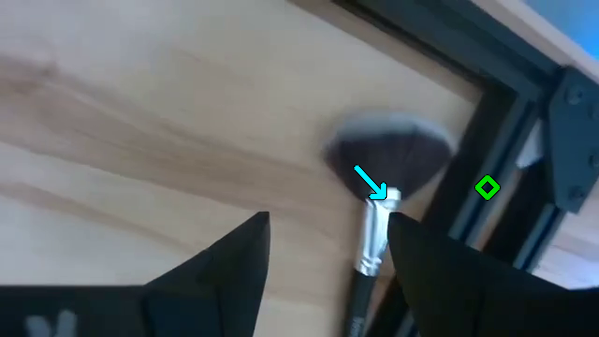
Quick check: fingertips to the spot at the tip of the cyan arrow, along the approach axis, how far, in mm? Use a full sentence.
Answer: Looking down the gripper's axis, the fingertips are behind the spot at the tip of the cyan arrow by 38 millimeters.
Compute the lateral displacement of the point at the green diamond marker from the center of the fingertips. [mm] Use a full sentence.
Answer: I need to move sideways to line up with the point at the green diamond marker, and the move is 84 millimeters to the right.
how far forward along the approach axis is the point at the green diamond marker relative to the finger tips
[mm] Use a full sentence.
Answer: Along the tool axis, the point at the green diamond marker sits beyond the tool tip by 44 millimeters.
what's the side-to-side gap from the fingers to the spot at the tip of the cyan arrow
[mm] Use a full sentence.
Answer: I need to move sideways to line up with the spot at the tip of the cyan arrow, and the move is 30 millimeters to the right.
